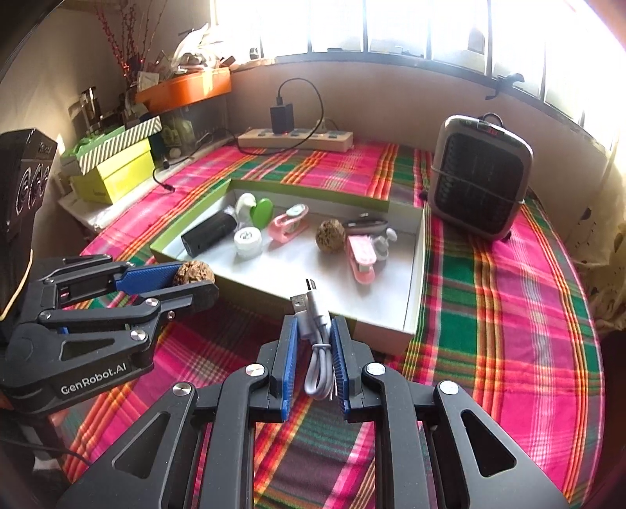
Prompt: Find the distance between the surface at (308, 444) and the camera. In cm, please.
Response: The depth is 11.8 centimeters.

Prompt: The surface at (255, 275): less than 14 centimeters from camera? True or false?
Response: false

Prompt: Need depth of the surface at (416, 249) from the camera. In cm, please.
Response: It's about 21.5 centimeters away.

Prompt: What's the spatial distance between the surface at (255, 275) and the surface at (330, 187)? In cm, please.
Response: Around 17.8 centimeters.

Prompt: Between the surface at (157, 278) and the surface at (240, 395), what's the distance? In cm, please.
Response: They're about 11.4 centimeters apart.

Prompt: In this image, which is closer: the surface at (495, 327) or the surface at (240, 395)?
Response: The surface at (240, 395) is nearer the lens.

